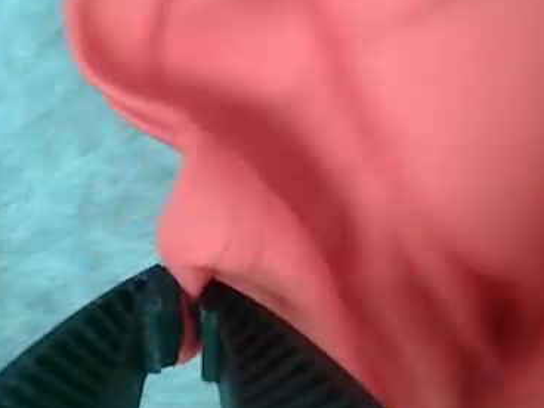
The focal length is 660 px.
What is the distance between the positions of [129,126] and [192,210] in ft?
0.066

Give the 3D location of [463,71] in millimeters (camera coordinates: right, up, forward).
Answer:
(32, 23, 115)

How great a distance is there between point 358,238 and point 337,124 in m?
0.023

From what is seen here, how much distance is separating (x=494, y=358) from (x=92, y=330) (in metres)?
0.082

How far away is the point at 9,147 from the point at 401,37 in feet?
0.249

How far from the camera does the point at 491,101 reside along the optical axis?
0.383 ft

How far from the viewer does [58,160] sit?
5.06 inches

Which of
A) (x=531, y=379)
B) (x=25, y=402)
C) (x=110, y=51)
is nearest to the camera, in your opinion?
(x=25, y=402)

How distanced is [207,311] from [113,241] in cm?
2.9

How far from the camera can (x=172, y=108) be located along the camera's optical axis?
4.64 inches

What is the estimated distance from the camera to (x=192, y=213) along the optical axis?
125 millimetres

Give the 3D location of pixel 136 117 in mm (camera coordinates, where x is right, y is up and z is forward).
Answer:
(-25, 16, 121)

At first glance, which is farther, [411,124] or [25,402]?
[411,124]

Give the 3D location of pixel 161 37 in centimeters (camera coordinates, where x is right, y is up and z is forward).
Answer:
(-1.9, 2.9, 11.4)

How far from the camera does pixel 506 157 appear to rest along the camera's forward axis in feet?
0.397

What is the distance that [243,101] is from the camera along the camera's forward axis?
119 millimetres

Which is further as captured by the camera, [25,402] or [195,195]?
[195,195]

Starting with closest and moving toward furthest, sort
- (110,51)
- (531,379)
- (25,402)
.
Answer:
(25,402) < (110,51) < (531,379)

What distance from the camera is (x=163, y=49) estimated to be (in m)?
0.115

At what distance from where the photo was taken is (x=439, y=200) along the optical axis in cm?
12.5

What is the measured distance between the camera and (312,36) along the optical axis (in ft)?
0.372

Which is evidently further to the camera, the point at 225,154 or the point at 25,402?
the point at 225,154

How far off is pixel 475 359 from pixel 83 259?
3.31 inches
